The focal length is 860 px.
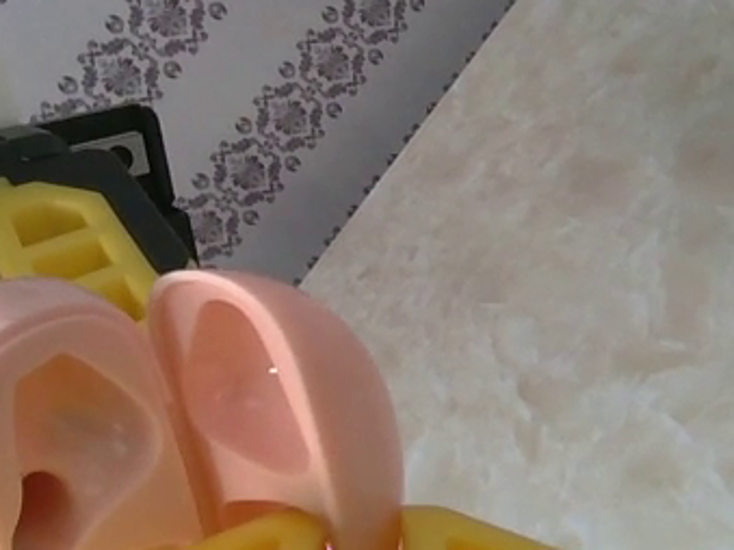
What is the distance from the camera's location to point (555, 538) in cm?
40.0

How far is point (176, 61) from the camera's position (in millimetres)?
678

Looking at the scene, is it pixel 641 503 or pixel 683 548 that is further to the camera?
pixel 641 503

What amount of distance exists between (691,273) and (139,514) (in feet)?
1.25

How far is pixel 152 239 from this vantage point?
5.09 inches

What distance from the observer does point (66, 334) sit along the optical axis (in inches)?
3.11

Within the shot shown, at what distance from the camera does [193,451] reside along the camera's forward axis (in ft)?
0.30

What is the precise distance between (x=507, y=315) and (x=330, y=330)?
0.43m

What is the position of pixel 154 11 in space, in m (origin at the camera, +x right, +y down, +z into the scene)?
(-0.167, -0.207, 0.659)

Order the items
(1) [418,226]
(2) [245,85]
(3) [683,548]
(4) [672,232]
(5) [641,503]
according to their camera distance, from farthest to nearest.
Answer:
(2) [245,85], (1) [418,226], (4) [672,232], (5) [641,503], (3) [683,548]

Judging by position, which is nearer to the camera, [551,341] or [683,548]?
[683,548]

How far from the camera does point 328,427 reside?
8.0 cm

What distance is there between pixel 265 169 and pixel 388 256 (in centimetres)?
16.9

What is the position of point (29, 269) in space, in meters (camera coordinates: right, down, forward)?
(-0.048, -0.001, 0.121)

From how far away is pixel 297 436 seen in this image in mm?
82

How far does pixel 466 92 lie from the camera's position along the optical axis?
679 millimetres

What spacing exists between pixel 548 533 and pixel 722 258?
6.12 inches

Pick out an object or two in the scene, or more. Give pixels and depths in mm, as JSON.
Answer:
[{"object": "lid", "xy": [286, 399], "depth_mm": 82}]
